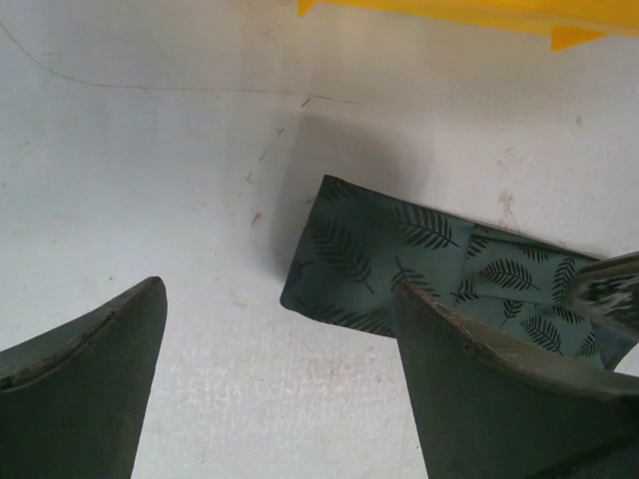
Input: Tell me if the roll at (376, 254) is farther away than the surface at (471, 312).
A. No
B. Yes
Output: A
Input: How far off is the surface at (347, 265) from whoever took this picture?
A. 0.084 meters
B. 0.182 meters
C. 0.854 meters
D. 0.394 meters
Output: B
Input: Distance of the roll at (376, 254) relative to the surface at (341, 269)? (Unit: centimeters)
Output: 1.6 centimeters.
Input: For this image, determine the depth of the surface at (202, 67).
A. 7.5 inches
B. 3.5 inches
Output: A
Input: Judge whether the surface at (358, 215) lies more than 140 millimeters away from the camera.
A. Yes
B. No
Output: A
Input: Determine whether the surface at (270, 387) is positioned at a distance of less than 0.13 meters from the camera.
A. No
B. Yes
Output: A
